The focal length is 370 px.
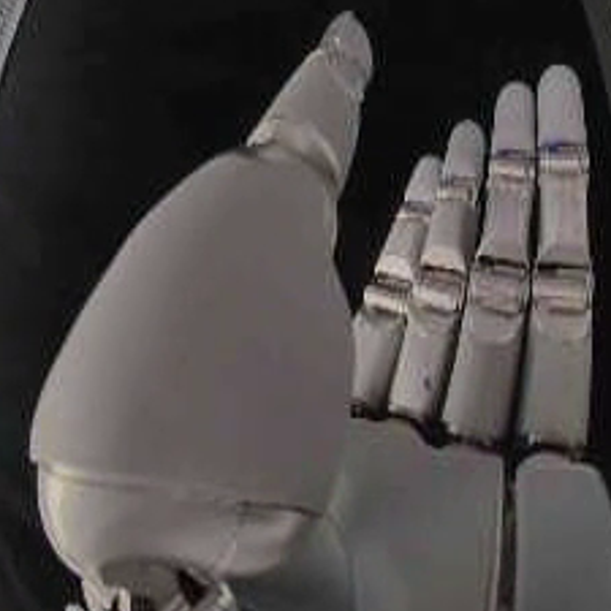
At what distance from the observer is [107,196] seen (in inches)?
30.32

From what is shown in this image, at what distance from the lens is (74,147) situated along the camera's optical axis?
82.3 centimetres

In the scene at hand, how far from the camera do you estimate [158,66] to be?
764 mm

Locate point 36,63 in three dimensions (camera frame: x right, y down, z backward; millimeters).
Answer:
(-928, -605, -939)

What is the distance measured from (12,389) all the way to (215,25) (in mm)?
911

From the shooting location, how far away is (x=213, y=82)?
2.330ft

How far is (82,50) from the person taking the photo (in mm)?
864

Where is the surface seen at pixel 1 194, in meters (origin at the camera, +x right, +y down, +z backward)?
(-0.956, -0.226, -0.907)

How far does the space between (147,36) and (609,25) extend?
965mm

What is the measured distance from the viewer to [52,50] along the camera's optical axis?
0.92m

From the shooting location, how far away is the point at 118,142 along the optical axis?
30.62 inches

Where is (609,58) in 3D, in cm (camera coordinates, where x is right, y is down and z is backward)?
(21.7, -12.5, -18.0)

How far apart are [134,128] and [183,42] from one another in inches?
8.04

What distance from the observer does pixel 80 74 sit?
0.85 m

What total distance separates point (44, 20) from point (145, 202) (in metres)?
0.90

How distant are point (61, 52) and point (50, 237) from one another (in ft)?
1.69

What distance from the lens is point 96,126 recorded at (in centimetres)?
80.8

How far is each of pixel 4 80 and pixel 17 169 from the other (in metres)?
0.43
